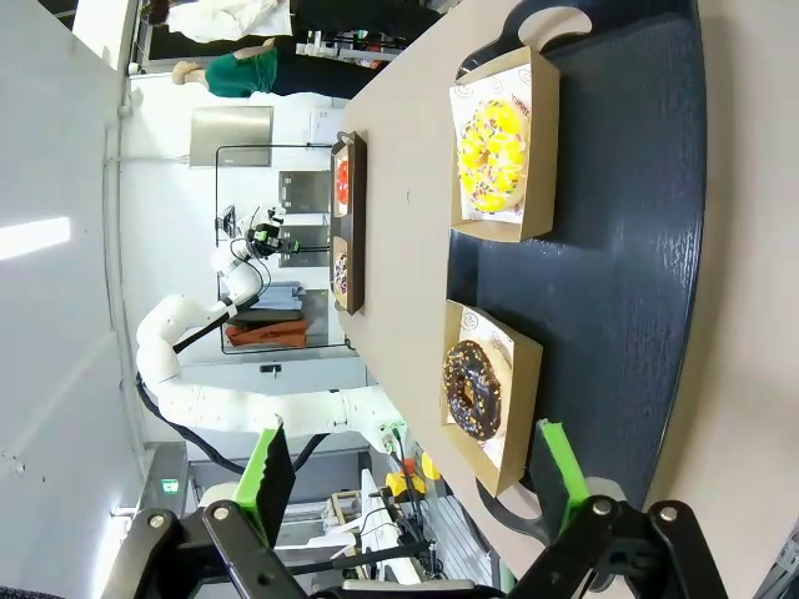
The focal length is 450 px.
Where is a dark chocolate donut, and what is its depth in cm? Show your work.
Position in the image: (473, 386)
Edge pixels: (468, 340), (477, 440)
Apparent size = sqrt((477 - 468)**2 + (440 - 340)**2) = 100 px
Physical size ~ 9.0 cm
Distance = focal length * physical size / apparent size = 450 * 9.0 / 100 = 40.5 cm
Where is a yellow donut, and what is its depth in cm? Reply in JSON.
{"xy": [491, 154], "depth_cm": 33.4}
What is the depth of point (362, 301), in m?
0.936
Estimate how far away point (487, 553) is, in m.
0.740
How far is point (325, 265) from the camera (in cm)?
438.1
